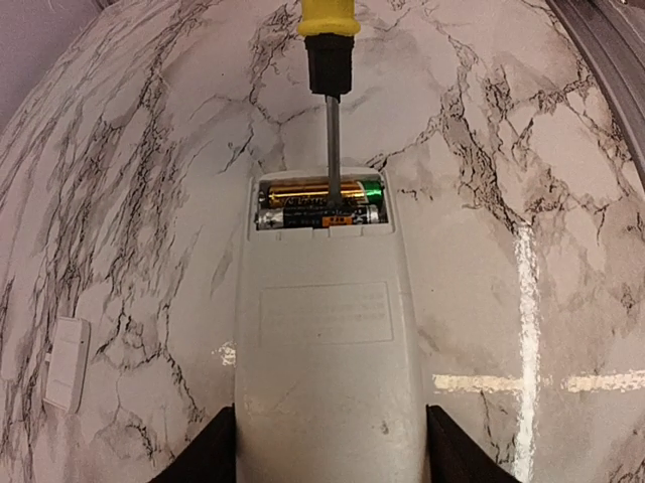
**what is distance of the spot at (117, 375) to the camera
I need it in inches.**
5.0 inches

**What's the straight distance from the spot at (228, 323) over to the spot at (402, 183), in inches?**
3.5 inches

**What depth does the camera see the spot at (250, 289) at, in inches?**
4.0 inches

